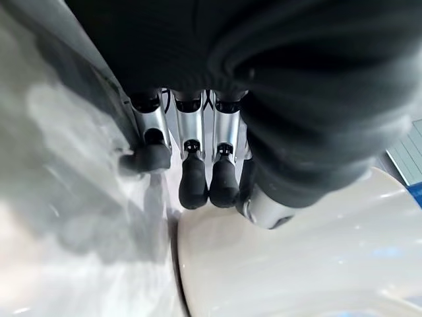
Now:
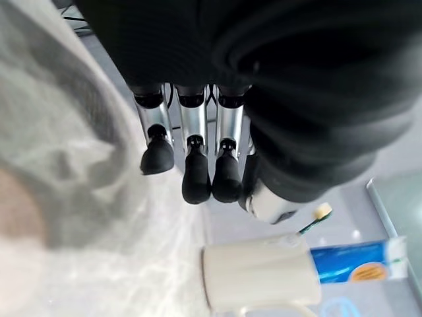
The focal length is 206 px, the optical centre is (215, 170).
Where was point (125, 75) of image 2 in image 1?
on the gripper
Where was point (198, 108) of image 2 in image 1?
moved
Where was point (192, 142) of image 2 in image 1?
moved
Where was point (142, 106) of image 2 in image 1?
on the gripper
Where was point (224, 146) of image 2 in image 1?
moved
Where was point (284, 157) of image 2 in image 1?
on the gripper
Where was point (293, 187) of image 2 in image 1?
on the gripper
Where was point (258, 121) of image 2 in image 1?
on the gripper
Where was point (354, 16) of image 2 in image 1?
on the gripper
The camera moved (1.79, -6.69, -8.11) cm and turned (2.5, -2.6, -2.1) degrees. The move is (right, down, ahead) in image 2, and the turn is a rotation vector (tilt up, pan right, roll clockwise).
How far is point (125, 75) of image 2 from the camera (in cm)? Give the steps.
In image 1: it moves with the camera, so can't triangulate
Depth ≈ 6.9 cm
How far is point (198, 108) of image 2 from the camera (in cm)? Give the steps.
In image 1: it moved, so can't triangulate
Depth ≈ 14.1 cm
